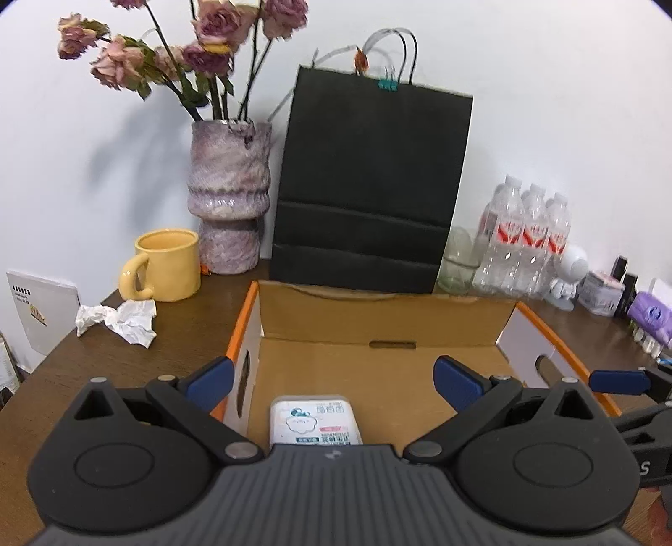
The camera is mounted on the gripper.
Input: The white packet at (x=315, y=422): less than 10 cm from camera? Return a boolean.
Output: False
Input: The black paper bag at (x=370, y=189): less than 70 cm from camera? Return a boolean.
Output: True
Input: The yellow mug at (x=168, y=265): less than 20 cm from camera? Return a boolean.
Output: False
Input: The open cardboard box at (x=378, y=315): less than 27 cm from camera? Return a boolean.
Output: False
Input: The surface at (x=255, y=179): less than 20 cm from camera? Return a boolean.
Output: False
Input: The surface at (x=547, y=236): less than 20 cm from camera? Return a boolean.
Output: False
